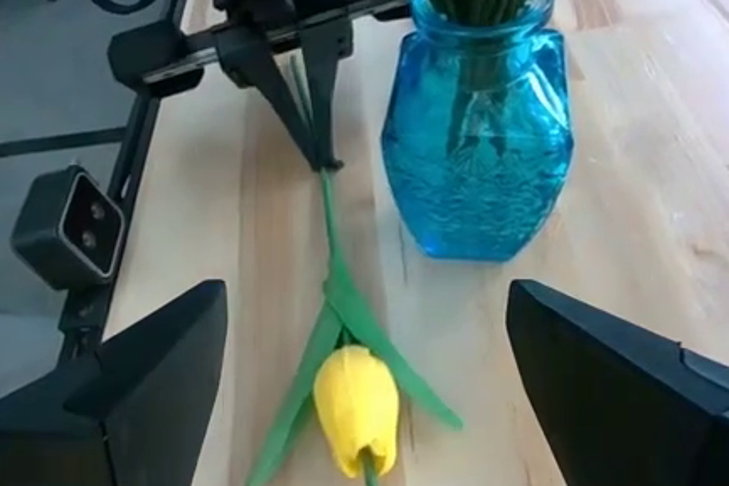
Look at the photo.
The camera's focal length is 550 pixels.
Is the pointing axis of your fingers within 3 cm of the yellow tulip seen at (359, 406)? No.
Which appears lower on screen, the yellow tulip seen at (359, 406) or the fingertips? The yellow tulip seen at (359, 406).
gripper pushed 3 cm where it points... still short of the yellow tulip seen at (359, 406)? Yes.
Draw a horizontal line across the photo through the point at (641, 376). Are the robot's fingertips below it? No.
